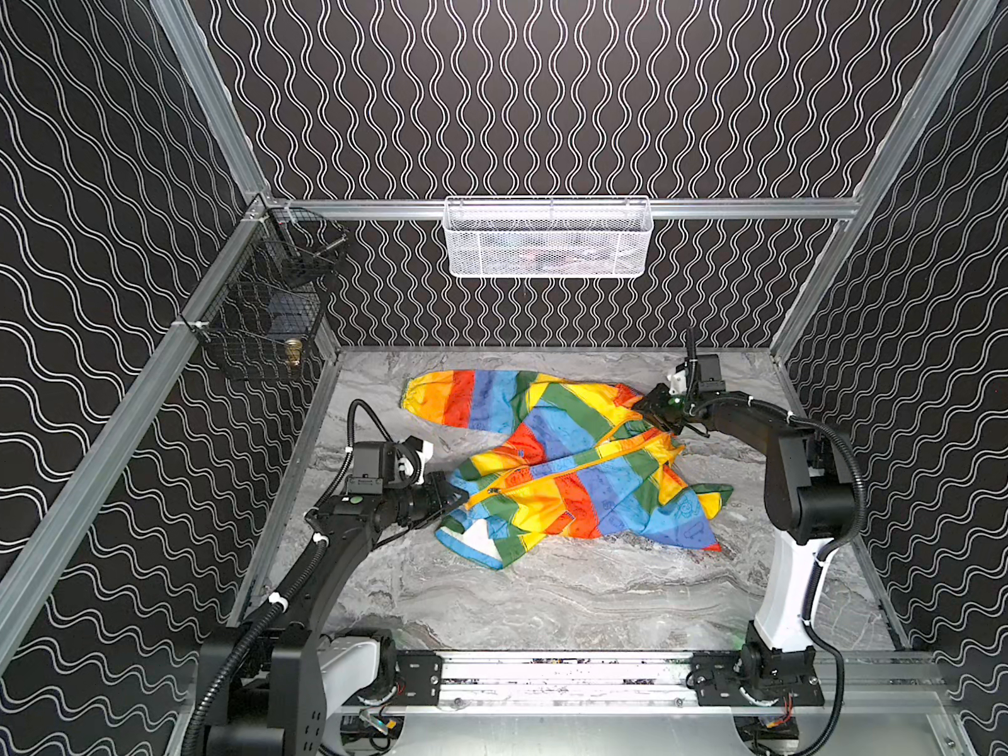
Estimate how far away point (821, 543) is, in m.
0.572
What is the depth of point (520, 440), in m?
1.018
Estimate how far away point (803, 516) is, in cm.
55.0
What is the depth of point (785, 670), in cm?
65.5
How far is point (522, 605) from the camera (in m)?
0.832
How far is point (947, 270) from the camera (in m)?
0.758
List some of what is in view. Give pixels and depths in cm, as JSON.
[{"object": "small brass object", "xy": [293, 345], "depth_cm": 82.3}, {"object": "white wire mesh basket", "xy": [602, 244], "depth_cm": 96.4}, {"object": "black wire basket", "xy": [261, 322], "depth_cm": 95.5}]
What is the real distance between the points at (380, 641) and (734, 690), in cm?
55.1
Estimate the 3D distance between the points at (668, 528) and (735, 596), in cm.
16.1
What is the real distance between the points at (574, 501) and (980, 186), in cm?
81.7
